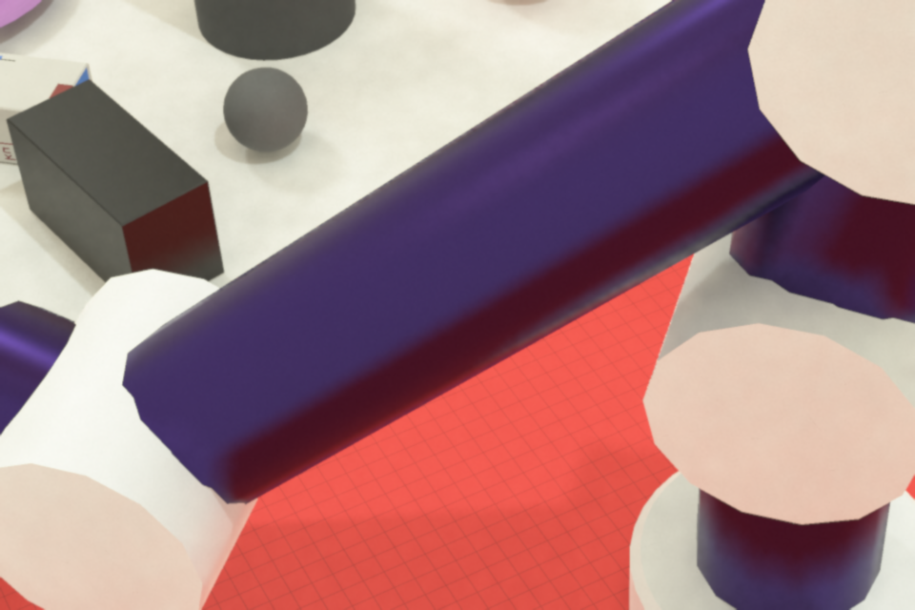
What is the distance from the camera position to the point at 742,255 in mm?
649

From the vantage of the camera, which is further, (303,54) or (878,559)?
(303,54)

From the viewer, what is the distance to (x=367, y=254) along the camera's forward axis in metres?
0.64

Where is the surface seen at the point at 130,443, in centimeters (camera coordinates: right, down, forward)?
(-11.2, 4.7, 68.3)

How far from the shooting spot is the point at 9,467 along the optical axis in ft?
2.23

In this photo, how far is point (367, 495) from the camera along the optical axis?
0.85m

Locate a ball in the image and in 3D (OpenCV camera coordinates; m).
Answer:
[265, 109], at (-0.095, -0.097, 0.988)

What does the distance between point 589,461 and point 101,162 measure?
0.879 ft

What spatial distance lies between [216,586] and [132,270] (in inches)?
6.67

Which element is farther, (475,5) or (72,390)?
(475,5)

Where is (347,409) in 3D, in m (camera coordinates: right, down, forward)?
(-0.037, 0.035, 0.664)

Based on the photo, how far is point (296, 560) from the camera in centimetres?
82.4

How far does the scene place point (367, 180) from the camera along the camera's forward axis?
1.00 metres

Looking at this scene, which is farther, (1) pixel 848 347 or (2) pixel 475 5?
(2) pixel 475 5

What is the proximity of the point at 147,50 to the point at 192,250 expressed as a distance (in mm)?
199

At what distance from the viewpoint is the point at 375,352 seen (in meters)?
0.65

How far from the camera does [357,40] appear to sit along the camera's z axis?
3.556ft

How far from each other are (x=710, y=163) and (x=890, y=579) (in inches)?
9.58
